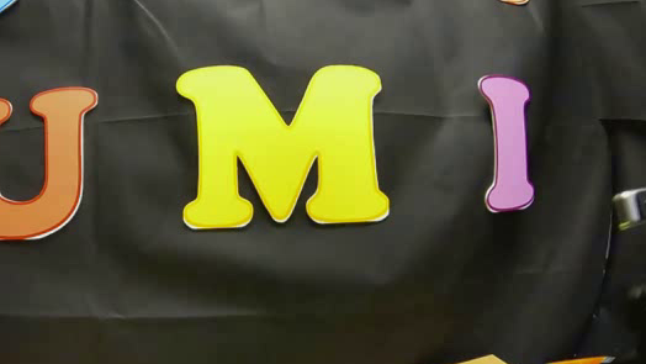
is the spot at pixel <220, 138> further away than 0.3m from cam
Answer: yes
Tell me the distance from the camera to the spot at pixel <147, 6>. Use a full sentence.
Answer: From where the picture was taken, the spot at pixel <147, 6> is about 0.500m away.
Is the spot at pixel <310, 137> at less than 1.3m from the camera?
Answer: yes
How much is the distance from the spot at pixel <310, 137> to the spot at pixel <393, 82>? Use a full sentence.
Answer: The spot at pixel <393, 82> lies at a distance from the spot at pixel <310, 137> of about 0.185m.
Is the separation between the spot at pixel <393, 82> and the camera under 0.3m?
Answer: no
